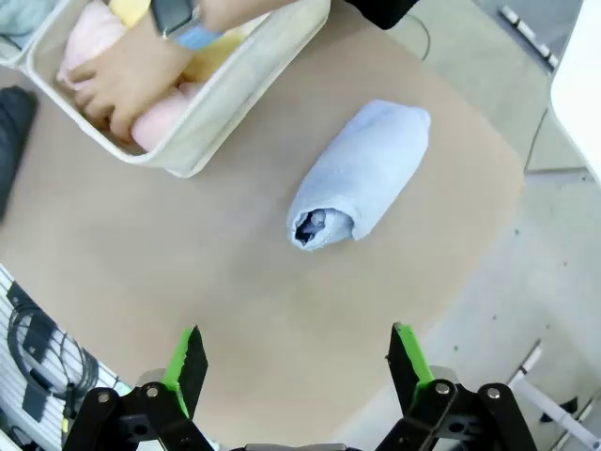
Seen from the camera, point x=177, y=53 lies at a depth of 0.246 metres.
Weighing point x=265, y=410 against the periwinkle cone towel at pixel x=357, y=178 for camera distance, the nearer is the periwinkle cone towel at pixel x=357, y=178.
A string stretched from the periwinkle cone towel at pixel x=357, y=178 to point x=177, y=53 would measure 0.202 metres.
The camera sees point x=122, y=208 at a depth of 0.390 metres.
